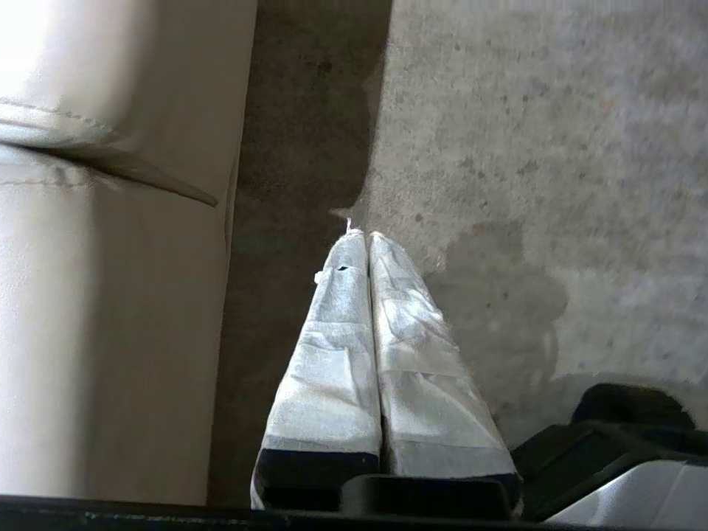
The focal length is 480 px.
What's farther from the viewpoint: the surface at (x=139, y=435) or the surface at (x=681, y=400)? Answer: The farther one is the surface at (x=681, y=400).
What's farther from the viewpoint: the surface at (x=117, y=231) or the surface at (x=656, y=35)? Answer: The farther one is the surface at (x=656, y=35).
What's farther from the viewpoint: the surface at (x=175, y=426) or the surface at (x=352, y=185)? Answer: The farther one is the surface at (x=352, y=185).
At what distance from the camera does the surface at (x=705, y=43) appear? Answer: Close to 59.2 cm.
